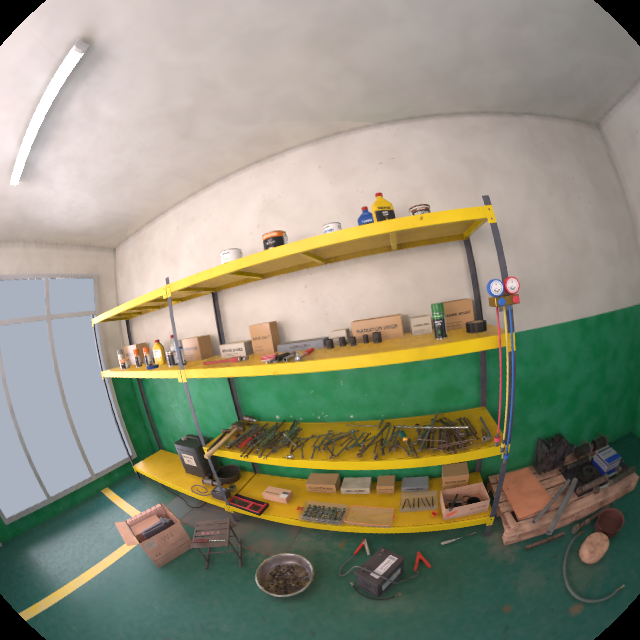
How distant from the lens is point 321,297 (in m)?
1.723

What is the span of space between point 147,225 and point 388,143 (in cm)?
256.6

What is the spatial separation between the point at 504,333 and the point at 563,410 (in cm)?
124.0

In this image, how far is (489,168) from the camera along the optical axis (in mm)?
1262

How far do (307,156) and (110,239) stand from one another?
252.7 centimetres

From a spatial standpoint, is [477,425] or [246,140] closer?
[477,425]

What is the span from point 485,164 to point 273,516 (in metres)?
2.916

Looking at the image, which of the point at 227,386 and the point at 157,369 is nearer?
the point at 157,369

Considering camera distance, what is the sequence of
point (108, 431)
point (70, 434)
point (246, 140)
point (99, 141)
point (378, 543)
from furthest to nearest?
point (108, 431)
point (70, 434)
point (246, 140)
point (378, 543)
point (99, 141)

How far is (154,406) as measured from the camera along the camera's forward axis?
2482 millimetres

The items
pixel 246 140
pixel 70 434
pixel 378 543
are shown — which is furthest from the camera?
pixel 70 434

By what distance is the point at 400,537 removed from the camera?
1222 millimetres

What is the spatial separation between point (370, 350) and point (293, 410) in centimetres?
97.2

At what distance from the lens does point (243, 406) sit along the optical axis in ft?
6.641

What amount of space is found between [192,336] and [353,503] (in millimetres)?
1946

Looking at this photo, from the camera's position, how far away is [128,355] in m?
2.281

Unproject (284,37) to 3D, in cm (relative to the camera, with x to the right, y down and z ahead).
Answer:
(-16.5, -131.4, 63.9)

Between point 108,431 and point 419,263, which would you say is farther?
point 108,431

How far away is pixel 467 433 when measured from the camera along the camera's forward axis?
45.94 inches

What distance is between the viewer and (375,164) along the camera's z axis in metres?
1.512

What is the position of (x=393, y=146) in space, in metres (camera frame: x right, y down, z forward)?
(0.520, -1.228, 1.455)

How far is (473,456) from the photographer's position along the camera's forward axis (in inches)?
39.33

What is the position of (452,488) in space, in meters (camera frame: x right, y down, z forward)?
(0.875, 1.113, 1.259)
